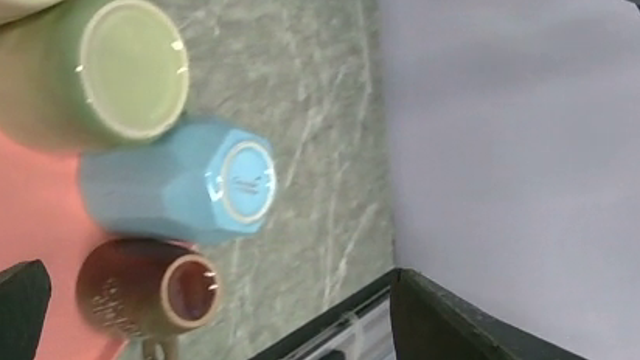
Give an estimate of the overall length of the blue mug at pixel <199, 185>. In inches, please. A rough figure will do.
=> ~5 inches
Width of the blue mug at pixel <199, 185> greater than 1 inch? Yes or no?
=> Yes
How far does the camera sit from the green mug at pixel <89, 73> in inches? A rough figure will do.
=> ~11 inches
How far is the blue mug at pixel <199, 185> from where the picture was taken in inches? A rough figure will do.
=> ~13 inches
